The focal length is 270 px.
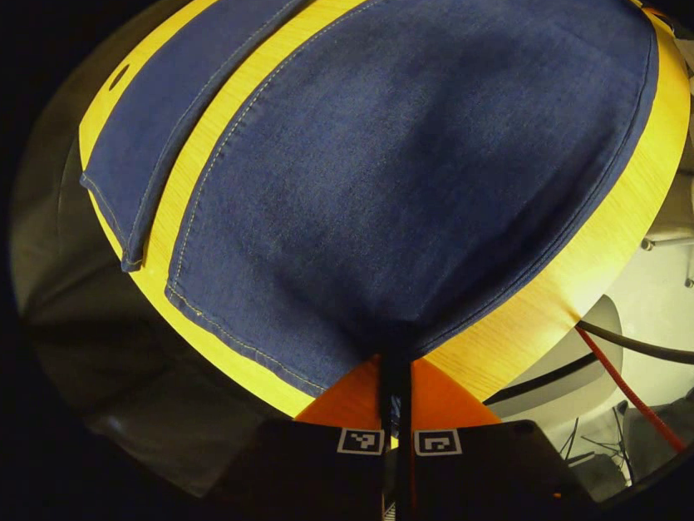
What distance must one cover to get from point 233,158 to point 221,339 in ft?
0.43

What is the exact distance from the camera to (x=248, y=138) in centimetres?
12.4

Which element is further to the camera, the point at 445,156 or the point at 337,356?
the point at 337,356

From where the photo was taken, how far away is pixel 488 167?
9.8 cm

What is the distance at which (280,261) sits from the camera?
13.7 cm

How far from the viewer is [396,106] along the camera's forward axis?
0.10 meters

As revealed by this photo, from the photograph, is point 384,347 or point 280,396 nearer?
point 384,347

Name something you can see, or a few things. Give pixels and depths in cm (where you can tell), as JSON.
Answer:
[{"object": "red cord", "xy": [630, 393]}, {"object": "black cable", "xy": [666, 353]}, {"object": "yellow wooden table", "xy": [601, 239], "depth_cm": 9.1}]

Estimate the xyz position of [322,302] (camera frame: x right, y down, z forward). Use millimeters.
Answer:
(-13, 25, 136)

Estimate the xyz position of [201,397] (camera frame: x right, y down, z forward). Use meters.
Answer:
(-0.310, 0.305, 0.410)

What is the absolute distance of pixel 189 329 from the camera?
182 mm

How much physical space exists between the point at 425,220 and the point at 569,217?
0.07 m

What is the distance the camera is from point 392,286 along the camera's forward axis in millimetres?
124

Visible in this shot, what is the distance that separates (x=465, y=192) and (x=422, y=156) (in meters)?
0.03

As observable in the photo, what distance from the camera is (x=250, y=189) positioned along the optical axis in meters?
0.13

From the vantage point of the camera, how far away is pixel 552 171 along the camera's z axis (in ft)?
0.29

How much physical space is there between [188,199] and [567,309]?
24.0 cm

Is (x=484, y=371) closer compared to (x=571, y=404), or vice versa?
(x=484, y=371)
